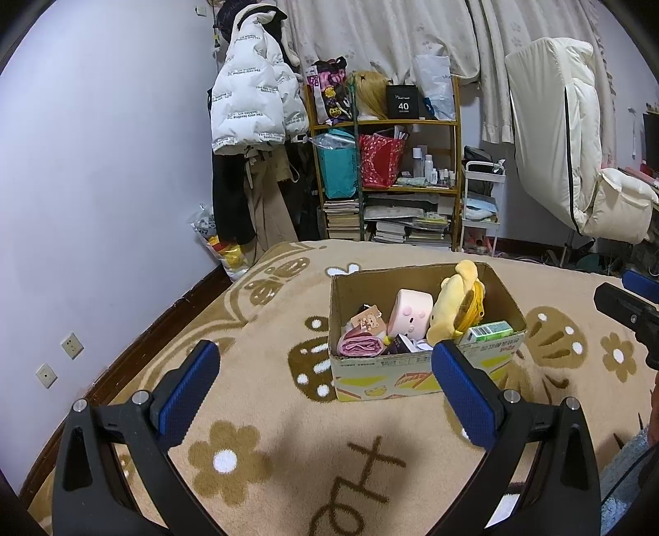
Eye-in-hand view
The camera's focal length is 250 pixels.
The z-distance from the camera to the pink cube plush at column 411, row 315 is 328 mm.
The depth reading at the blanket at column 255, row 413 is 295 mm.
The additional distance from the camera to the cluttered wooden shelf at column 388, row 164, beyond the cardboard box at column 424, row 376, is 802 mm.
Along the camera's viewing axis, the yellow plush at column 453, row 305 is 266 mm out.
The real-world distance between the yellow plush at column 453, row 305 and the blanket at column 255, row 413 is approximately 289 mm.
